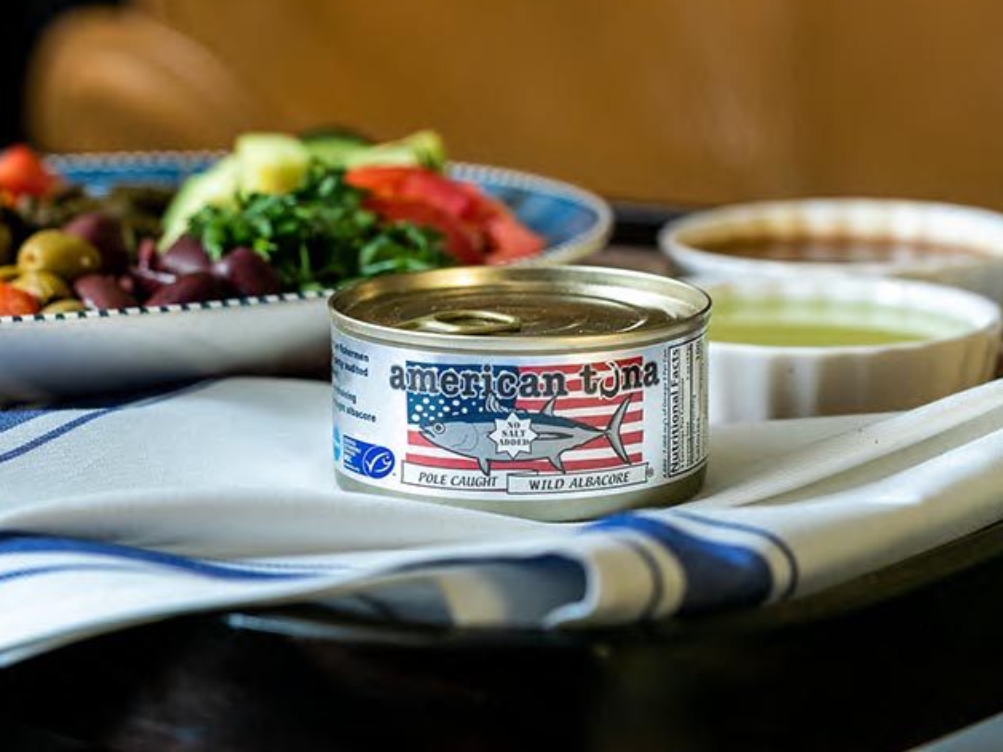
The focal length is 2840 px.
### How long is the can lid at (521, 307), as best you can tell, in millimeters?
85 millimeters

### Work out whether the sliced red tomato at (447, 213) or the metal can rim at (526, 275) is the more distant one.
the sliced red tomato

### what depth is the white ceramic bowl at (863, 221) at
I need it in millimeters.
886 millimeters

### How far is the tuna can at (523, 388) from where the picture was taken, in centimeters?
59.1 centimeters

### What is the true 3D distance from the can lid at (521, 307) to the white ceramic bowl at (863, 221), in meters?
0.274 meters

